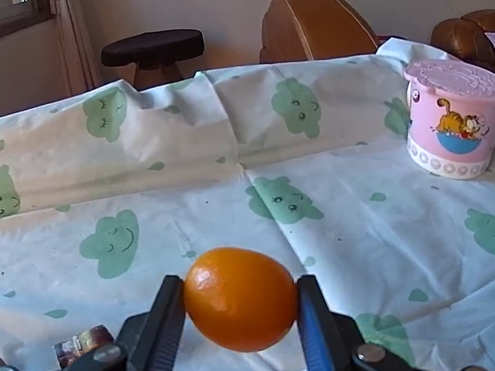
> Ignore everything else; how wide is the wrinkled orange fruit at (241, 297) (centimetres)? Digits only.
3.7
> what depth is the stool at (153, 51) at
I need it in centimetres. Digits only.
177.1
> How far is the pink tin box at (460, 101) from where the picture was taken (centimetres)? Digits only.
23.5
